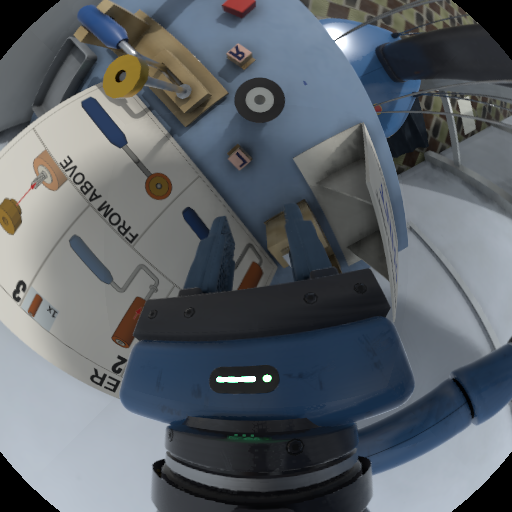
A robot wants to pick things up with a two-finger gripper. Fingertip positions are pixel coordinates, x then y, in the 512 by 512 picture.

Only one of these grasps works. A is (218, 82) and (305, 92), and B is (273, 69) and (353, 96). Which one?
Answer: A

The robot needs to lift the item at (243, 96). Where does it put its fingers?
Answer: [[225, 99], [292, 109]]

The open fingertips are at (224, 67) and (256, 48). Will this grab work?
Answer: Yes

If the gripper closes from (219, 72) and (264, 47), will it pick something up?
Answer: Yes

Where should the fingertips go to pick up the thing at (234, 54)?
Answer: [[227, 67], [253, 48]]

